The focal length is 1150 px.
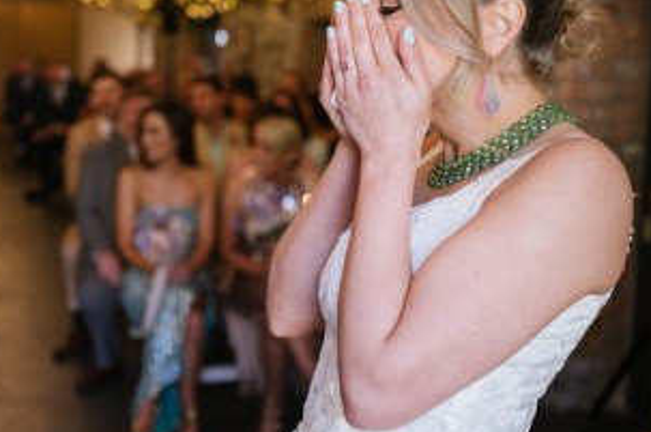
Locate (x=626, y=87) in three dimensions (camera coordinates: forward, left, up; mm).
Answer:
(5386, -1377, 593)

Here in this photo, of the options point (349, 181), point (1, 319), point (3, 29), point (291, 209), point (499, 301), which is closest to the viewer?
point (499, 301)

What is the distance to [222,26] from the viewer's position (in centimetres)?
1501

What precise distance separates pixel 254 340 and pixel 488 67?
13.1 feet

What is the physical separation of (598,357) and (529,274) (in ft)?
14.0

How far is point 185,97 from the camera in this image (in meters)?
7.95

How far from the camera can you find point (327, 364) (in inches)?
57.4

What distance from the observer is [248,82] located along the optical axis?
1024 cm

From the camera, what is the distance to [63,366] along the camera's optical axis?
5.86 metres

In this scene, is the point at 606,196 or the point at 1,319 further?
the point at 1,319

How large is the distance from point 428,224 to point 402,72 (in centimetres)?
23

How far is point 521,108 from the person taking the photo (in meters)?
1.45

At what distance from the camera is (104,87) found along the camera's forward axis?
23.4 ft

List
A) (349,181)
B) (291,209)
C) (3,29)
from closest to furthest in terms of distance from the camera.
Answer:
(349,181) < (291,209) < (3,29)

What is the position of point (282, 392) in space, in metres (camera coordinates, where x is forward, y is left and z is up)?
(4.91, 0.18, -0.75)

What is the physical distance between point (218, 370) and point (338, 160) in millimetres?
3935

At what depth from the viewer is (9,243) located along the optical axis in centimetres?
961

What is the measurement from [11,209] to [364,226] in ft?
36.5

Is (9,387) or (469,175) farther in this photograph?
(9,387)

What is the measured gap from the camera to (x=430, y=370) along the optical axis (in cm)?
123

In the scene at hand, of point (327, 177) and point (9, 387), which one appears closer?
point (327, 177)

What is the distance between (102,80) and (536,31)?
608 cm

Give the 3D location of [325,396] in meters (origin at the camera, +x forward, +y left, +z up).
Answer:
(1.46, 0.00, -0.23)
